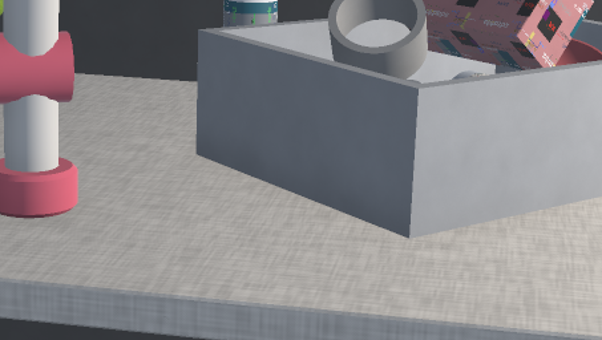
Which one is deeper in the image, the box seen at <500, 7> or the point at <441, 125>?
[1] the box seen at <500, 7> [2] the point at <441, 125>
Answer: 1
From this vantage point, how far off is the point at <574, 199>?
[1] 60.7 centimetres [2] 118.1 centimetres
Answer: 2
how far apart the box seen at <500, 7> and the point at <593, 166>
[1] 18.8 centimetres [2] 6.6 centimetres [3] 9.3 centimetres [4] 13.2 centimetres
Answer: 1
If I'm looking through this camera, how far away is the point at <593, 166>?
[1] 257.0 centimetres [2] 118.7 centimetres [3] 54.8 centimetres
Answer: 2
